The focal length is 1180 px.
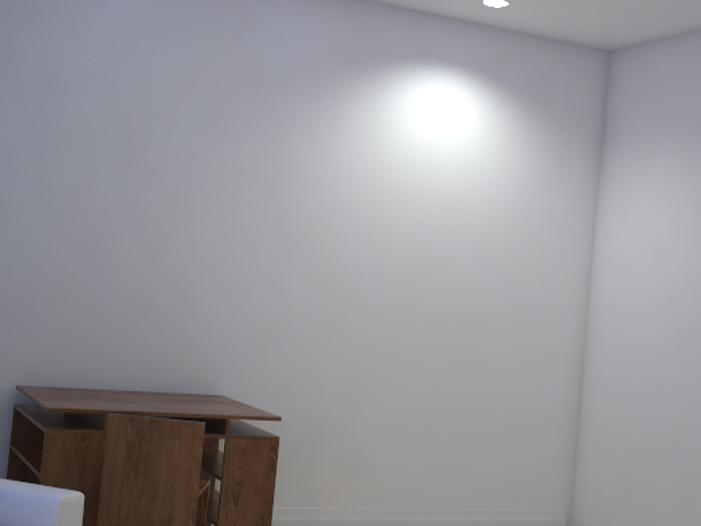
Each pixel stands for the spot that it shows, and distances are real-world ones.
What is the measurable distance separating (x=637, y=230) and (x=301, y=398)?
1.87 meters

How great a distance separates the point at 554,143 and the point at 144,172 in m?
2.15

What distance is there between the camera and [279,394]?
17.9 feet

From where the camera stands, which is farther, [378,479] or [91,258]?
[378,479]

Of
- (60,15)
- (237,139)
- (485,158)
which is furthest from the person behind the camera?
(485,158)

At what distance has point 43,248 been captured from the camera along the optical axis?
5.01 meters

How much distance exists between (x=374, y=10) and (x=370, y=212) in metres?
0.97

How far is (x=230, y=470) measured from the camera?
4.56 m

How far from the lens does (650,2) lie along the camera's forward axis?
514 cm

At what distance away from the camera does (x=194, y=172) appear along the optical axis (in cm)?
527

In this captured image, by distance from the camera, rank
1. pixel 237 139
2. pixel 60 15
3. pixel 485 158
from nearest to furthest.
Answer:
1. pixel 60 15
2. pixel 237 139
3. pixel 485 158

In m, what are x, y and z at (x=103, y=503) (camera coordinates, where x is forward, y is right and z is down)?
(4.16, -0.86, 0.84)

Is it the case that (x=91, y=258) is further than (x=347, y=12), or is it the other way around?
(x=347, y=12)

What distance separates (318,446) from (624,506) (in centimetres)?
153

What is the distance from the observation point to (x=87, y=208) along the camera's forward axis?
5.08 m

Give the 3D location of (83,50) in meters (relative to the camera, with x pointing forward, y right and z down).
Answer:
(5.06, -1.14, -0.91)

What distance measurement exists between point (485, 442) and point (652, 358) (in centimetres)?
93

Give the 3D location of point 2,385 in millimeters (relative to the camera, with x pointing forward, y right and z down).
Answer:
(4952, -1446, 506)

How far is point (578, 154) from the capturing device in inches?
241

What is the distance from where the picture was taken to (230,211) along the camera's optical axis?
5.34m

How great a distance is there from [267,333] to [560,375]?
5.33 ft

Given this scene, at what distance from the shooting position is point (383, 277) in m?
5.67
